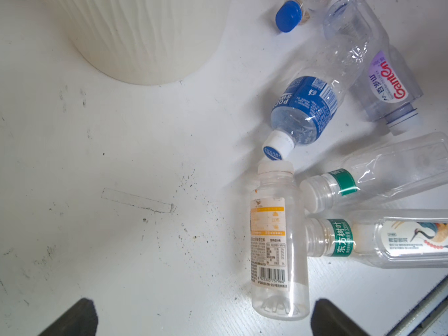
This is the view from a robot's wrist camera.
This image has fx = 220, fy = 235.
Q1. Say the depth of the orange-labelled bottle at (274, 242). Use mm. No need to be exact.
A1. From where the picture was taken, the orange-labelled bottle at (274, 242) is about 219 mm away.

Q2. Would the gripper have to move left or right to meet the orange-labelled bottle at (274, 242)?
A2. With respect to the fingers, the orange-labelled bottle at (274, 242) is located on the right.

